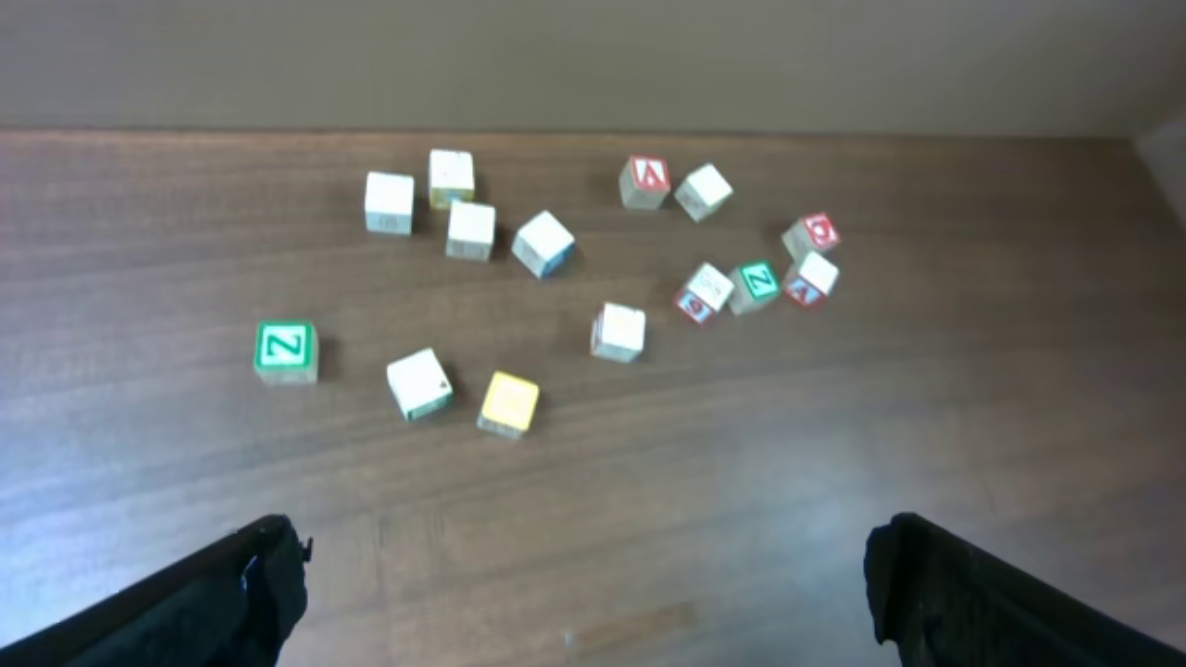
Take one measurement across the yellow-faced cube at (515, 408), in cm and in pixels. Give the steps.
Actual span ~ 3.0 cm
Edges: (487, 398), (532, 414)
Span in pixels = sqrt((532 - 487)**2 + (414 - 398)**2) = 48 px
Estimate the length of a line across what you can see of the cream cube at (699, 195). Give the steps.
Actual span ~ 4.0 cm
Edges: (684, 208), (722, 176)
Span in pixels = sqrt((722 - 684)**2 + (208 - 176)**2) = 50 px
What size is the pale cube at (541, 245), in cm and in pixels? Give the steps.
Actual span ~ 4.0 cm
Edges: (523, 264), (563, 225)
Span in pixels = sqrt((563 - 523)**2 + (264 - 225)**2) = 56 px
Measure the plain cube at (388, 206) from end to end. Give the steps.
Actual span ~ 3.9 cm
Edges: (387, 231), (390, 174)
Span in pixels = sqrt((390 - 387)**2 + (231 - 174)**2) = 57 px
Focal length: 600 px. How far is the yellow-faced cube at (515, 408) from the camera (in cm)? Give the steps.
Depth = focal length * actual span / span in pixels = 600 * 3.0 / 48 = 37.5 cm
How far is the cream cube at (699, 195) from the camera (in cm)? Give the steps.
Depth = focal length * actual span / span in pixels = 600 * 4.0 / 50 = 48.0 cm
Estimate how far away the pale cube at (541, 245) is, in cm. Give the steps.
Depth = focal length * actual span / span in pixels = 600 * 4.0 / 56 = 42.9 cm
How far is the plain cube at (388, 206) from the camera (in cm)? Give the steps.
Depth = focal length * actual span / span in pixels = 600 * 3.9 / 57 = 41.1 cm
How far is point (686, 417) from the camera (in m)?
0.438
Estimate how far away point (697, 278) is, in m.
0.451
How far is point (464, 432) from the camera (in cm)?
38.9
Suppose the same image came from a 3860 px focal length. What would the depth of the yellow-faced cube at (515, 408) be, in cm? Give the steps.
Depth = focal length * actual span / span in pixels = 3860 * 3.0 / 48 = 241.2 cm
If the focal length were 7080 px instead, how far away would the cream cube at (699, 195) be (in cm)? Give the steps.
Depth = focal length * actual span / span in pixels = 7080 * 4.0 / 50 = 566.4 cm
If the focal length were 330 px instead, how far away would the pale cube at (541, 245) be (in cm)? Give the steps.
Depth = focal length * actual span / span in pixels = 330 * 4.0 / 56 = 23.6 cm
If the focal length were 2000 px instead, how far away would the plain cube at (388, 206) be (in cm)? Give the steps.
Depth = focal length * actual span / span in pixels = 2000 * 3.9 / 57 = 136.8 cm
